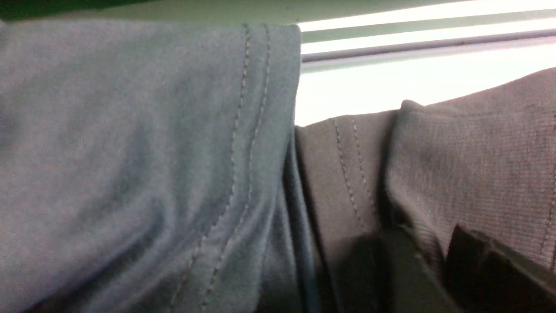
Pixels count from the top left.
How far apart, point to point, are the ribbed cuff at [472, 165] and the surface at [398, 131]?
=> About 0.024 meters.
In the actual world, the surface at [293, 19] is how far from the surface at [253, 37]?
=> About 0.047 meters.
What's nearer the camera in this picture, the ribbed cuff at [472, 165] or the surface at [190, 284]?
=> The surface at [190, 284].
Find the distance between the surface at [293, 19] and the camera.
=> About 0.148 meters.
Could you work out the distance between the surface at [181, 118] and the surface at [275, 267]?
=> About 0.049 meters.
Checking: how far is the surface at [181, 118] from my camera right now?
=> About 0.087 meters.
The surface at [398, 131] or the surface at [253, 37]: which one is farther away from the camera?
=> The surface at [398, 131].
